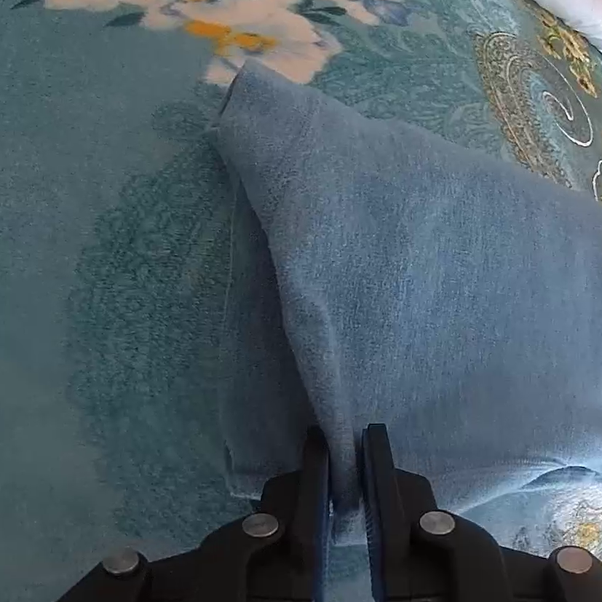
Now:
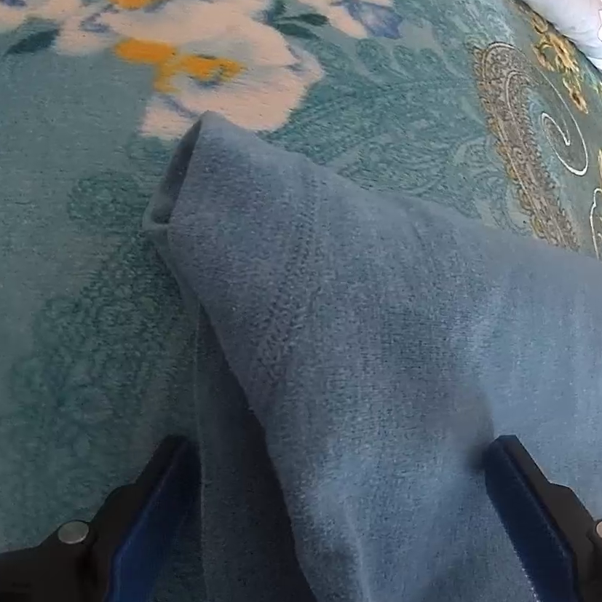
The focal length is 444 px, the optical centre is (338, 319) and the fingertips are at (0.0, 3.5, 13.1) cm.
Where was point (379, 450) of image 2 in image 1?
[346, 258]
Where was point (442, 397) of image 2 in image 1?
[402, 238]
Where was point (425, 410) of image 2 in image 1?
[386, 243]
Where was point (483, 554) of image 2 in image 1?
[455, 402]
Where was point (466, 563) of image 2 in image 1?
[440, 406]
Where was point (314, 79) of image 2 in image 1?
[334, 52]
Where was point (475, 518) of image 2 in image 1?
[449, 365]
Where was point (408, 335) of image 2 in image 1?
[374, 191]
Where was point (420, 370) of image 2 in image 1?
[383, 216]
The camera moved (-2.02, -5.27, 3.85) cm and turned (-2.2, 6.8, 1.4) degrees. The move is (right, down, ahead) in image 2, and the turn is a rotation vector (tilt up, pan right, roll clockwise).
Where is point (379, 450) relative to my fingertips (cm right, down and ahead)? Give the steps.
Same point in image 1: (346, 258)
Lens distortion: small
Without the rotation = (346, 258) rotated by (2.2, -6.8, -1.4) degrees = (291, 241)
Parallax in y = 241 − 450 = -209 px
Pixels from centre = 241 − 319 = -78 px
Depth = (focal length × move down − pixels from centre × move ahead) ÷ parallax = (444 × (-5.27) − (-78) × 3.85) ÷ (-209) = (-2339.88 − (-300.3)) ÷ (-209) = -2039.58 ÷ (-209) = 9.8 cm
Right of the camera = (x − centre x) × depth ÷ focal length = (379 − 338) × 9.8 ÷ 444 = 0.9 cm
Down from the camera = (y − centre y) × depth ÷ focal length = (450 − 319) × 9.8 ÷ 444 = 2.9 cm
Offset = (right, down, depth) − fingertips = (0.9, 2.9, 9.8) − (0.0, 3.5, 13.1) = (0.9, -0.6, -3.3) cm
If I closed now, would that point be between the fingertips? maybe
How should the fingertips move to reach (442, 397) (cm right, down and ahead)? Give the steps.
Same point in image 1: (402, 238)
Lens distortion: small
Without the rotation = (402, 238) rotated by (2.2, -6.8, -1.4) degrees = (347, 220)
Parallax in y = 220 − 397 = -177 px
Pixels from centre = 220 − 319 = -99 px
Depth = (focal length × move down − pixels from centre × move ahead) ÷ parallax = (444 × (-5.27) − (-99) × 3.85) ÷ (-177) = (-2339.88 − (-381.15)) ÷ (-177) = -1958.73 ÷ (-177) = 11.1 cm
Right of the camera = (x − centre x) × depth ÷ focal length = (442 − 338) × 11.1 ÷ 444 = 2.6 cm
Down from the camera = (y − centre y) × depth ÷ focal length = (397 − 319) × 11.1 ÷ 444 = 1.9 cm
Offset = (right, down, depth) − fingertips = (2.6, 1.9, 11.1) − (0.0, 3.5, 13.1) = (2.6, -1.6, -2.0) cm
If I closed now, would that point be between the fingertips? no
